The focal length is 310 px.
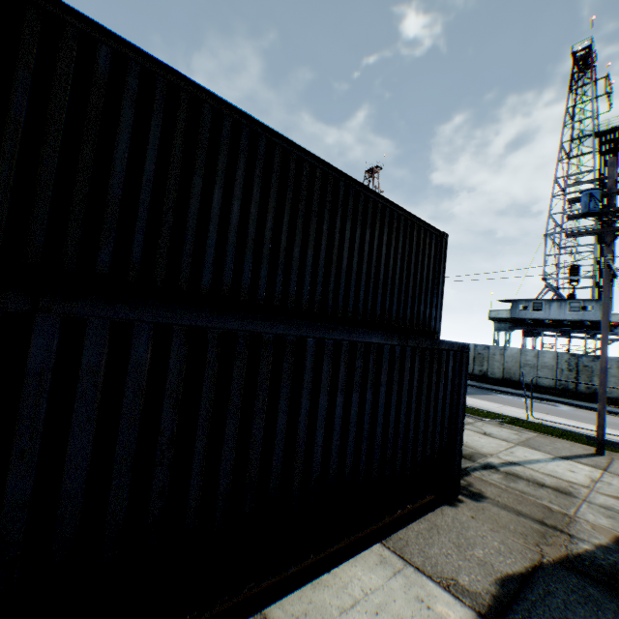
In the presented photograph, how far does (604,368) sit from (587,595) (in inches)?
345

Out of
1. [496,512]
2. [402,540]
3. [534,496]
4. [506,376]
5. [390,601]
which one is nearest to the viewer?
[390,601]

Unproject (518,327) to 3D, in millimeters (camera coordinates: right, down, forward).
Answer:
(20646, 1764, 30516)

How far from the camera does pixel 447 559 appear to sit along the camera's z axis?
4246mm

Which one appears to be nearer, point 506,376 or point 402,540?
point 402,540

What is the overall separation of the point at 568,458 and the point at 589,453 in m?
1.60

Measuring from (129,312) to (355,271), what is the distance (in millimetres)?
4581

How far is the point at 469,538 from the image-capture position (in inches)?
188

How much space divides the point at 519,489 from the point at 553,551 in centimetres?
219

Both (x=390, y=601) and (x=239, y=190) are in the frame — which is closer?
(x=390, y=601)

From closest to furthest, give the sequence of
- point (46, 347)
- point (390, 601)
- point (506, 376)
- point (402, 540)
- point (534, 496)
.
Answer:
point (46, 347) < point (390, 601) < point (402, 540) < point (534, 496) < point (506, 376)

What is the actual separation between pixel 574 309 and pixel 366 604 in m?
32.1

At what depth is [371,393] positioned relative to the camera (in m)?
4.38

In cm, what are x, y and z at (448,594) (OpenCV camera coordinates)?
(164, 336, 365)

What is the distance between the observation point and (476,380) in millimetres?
28234

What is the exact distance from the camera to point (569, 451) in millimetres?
9898

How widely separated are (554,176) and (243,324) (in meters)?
41.9

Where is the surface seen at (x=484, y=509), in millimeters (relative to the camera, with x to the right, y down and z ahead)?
(3215, 3678, 5699)

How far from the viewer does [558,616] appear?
11.5 ft

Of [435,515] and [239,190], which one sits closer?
[239,190]

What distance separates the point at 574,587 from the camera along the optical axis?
3.98 meters

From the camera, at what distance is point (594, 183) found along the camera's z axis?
2977 cm

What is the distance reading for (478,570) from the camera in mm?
4105
